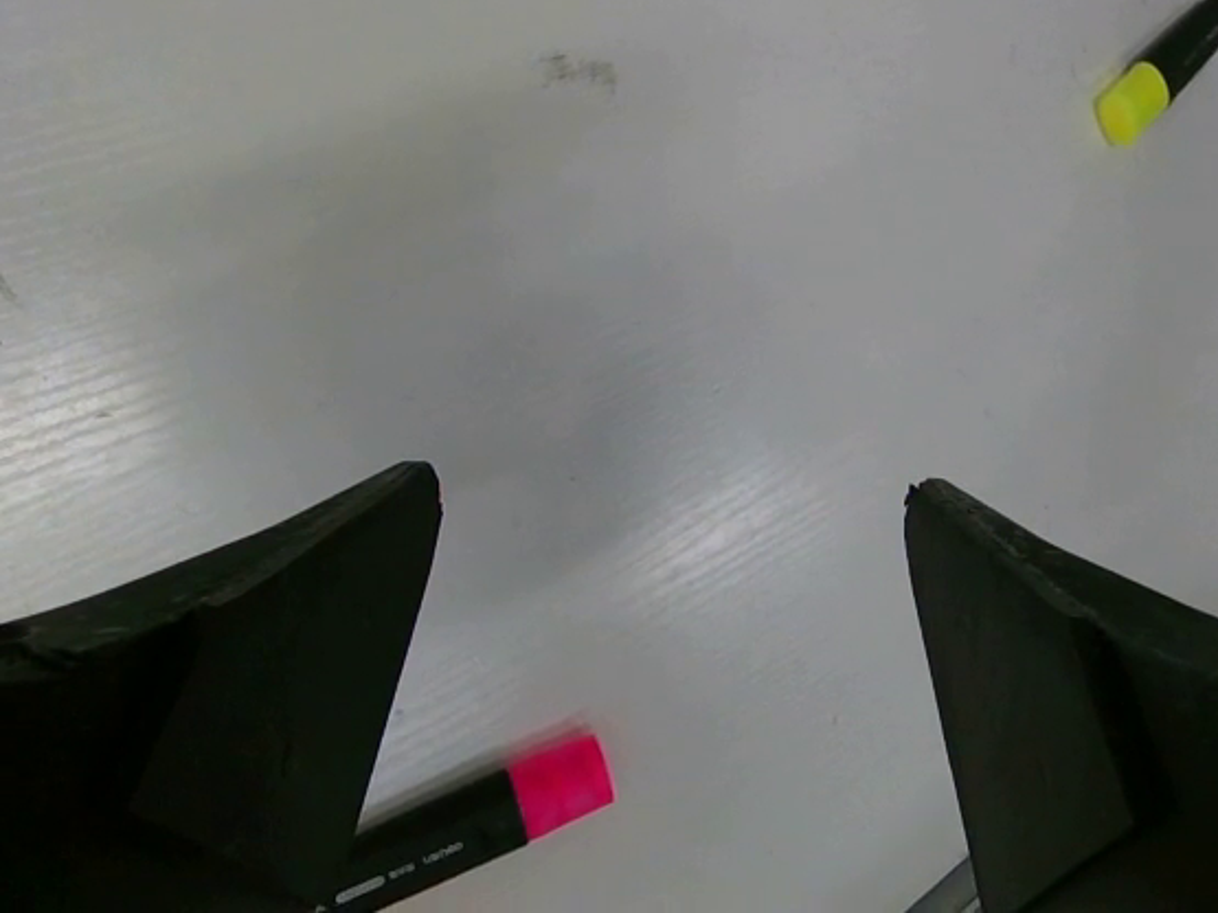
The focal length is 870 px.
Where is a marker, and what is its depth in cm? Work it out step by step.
Location: (549, 786)
Edge pixels: (445, 797), (478, 866)
Size in the image = sqrt((478 - 445)^2 + (866 - 797)^2) = 76 px
True size: about 2.5 cm
Depth = focal length * true size / size in the image = 870 * 2.5 / 76 = 28.6 cm
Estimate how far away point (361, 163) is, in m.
0.258
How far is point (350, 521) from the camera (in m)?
0.116
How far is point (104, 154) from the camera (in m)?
0.228
